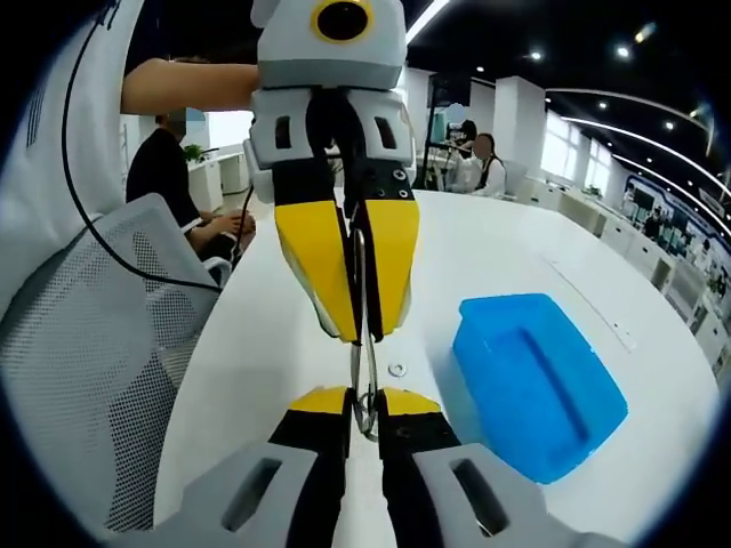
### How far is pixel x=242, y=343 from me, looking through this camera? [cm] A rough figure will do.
about 21 cm

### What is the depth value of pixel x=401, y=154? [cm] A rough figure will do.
about 9 cm

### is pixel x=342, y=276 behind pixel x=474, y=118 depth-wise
no

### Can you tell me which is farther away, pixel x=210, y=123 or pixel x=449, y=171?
pixel x=210, y=123

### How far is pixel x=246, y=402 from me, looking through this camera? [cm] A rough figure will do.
about 16 cm

